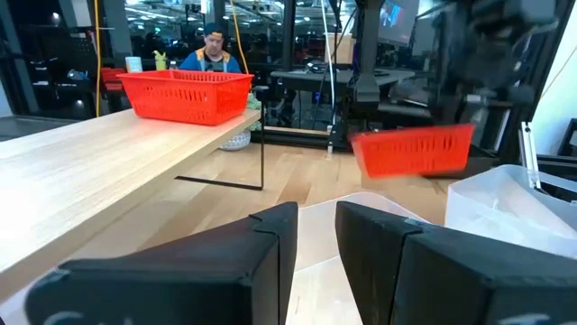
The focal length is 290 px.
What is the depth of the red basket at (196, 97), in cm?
39.7
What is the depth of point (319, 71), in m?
1.235
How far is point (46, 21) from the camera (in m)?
2.283
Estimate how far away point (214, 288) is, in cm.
3.5
